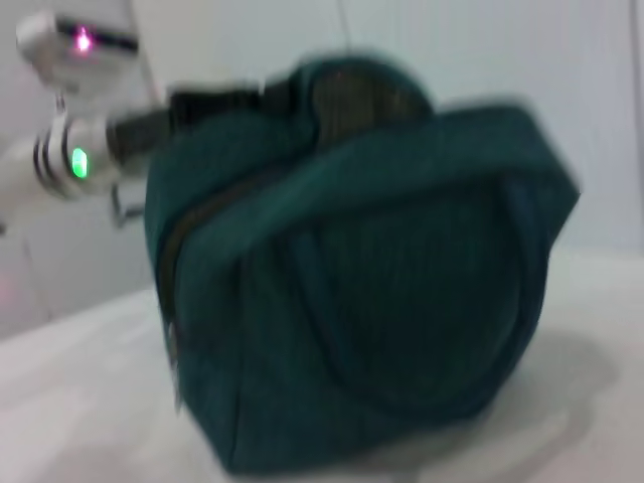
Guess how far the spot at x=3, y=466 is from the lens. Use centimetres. About 45.2 centimetres.
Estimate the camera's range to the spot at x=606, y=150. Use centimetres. About 53.5 centimetres.
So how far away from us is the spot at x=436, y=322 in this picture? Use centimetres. About 32.8 centimetres.
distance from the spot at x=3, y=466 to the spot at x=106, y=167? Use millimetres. About 233 millimetres.
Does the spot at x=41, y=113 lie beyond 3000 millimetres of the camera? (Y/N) N.
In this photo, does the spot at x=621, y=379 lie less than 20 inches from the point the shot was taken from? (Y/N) Y.
